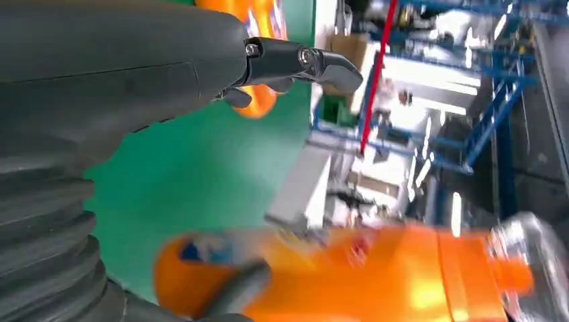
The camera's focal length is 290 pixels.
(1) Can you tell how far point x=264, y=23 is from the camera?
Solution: About 43.4 centimeters
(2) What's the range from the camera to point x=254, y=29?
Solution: About 41.5 centimeters
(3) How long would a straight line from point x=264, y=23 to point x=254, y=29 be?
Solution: About 2.8 centimeters
